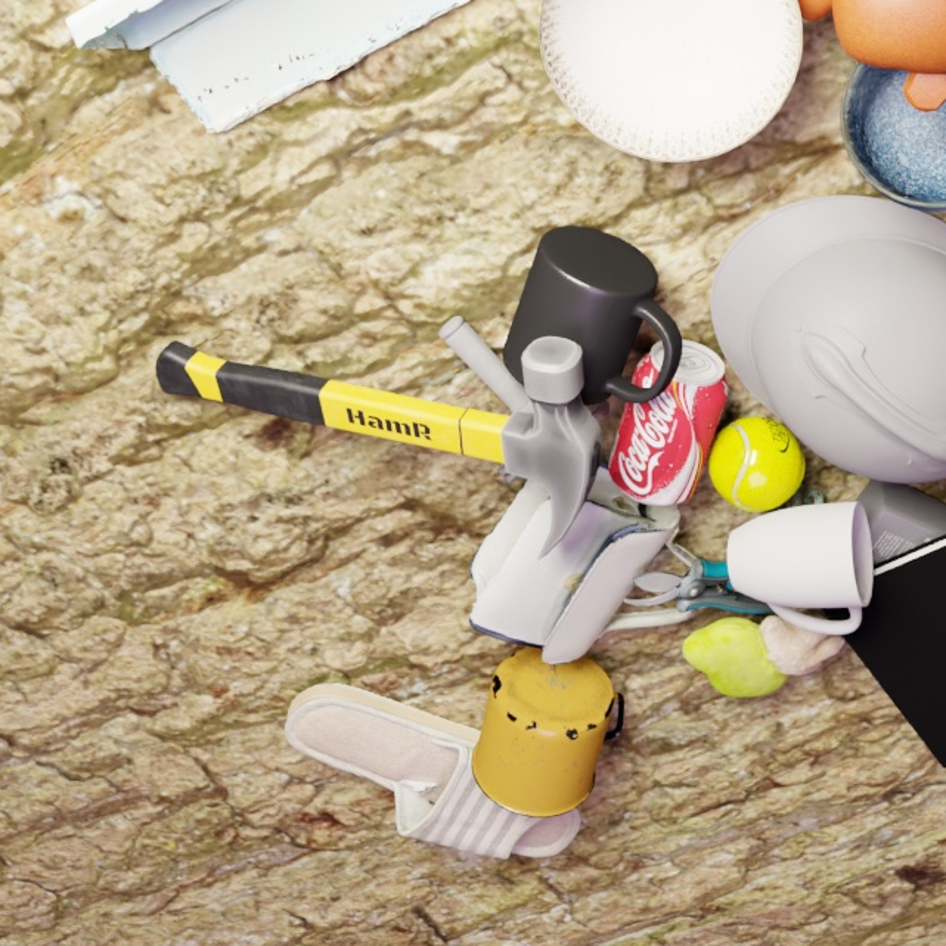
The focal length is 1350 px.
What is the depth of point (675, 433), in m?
0.888
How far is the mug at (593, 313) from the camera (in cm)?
86.1
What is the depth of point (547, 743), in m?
1.025
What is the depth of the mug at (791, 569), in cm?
94.1
